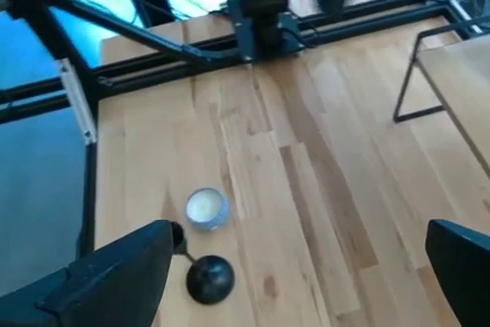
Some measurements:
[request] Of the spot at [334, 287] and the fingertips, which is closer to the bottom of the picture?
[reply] The spot at [334, 287].
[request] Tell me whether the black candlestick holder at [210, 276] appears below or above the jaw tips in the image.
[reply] Below.
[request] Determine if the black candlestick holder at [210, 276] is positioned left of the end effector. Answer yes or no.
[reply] Yes.
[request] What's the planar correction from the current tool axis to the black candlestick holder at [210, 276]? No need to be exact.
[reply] Left by 0.10 m, down by 0.25 m.
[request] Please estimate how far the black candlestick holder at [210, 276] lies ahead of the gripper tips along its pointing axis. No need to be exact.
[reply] 0.32 m.
